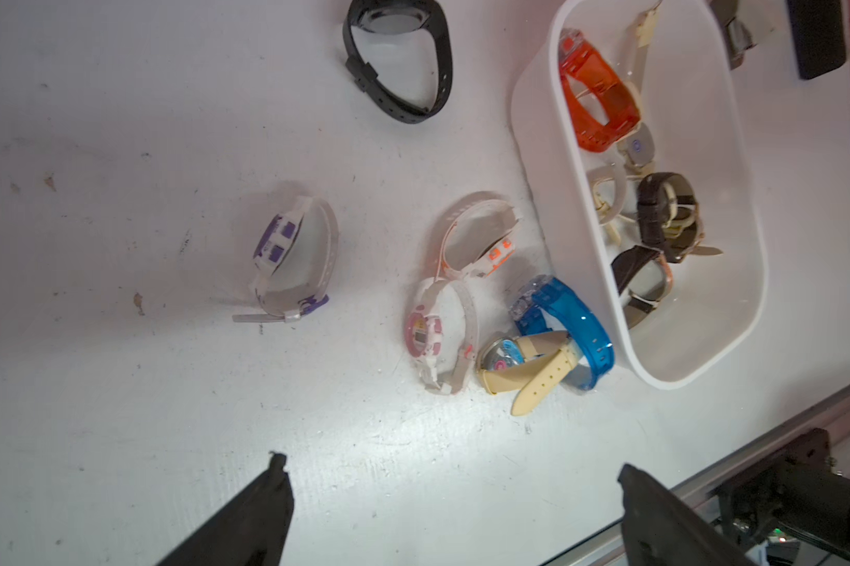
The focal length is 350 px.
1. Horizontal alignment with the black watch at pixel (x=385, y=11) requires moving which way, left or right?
Left.
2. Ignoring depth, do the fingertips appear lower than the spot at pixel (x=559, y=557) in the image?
No.
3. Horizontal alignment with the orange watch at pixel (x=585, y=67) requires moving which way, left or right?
Right.
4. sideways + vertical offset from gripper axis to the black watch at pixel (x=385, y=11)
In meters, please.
0.037 meters to the left / 0.133 meters up.
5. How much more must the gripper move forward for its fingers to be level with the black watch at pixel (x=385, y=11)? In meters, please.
0.180 meters.
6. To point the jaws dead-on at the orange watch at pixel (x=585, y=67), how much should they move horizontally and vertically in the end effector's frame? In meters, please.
0.096 meters to the right / 0.112 meters up.
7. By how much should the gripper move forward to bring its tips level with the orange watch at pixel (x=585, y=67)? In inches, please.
8.8 inches.
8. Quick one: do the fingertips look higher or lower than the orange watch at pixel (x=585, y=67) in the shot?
Lower.
